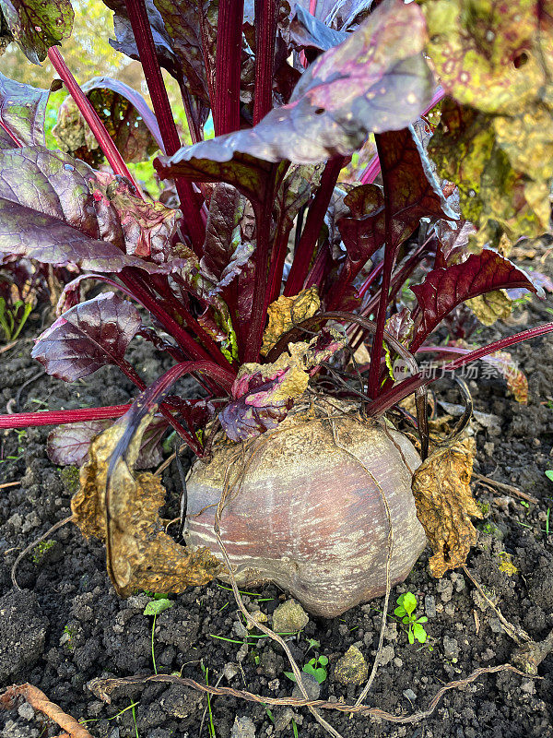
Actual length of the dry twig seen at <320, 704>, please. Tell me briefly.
Around 19.6 centimeters, longest side.
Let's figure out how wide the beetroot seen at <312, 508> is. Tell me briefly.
I'd put it at 10.9 centimeters.
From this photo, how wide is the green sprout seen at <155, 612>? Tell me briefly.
Probably around 1.5 centimeters.
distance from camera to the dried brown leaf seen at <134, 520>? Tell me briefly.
Looks like 25.9 centimeters.
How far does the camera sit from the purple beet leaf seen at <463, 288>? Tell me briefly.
31.3 centimeters.
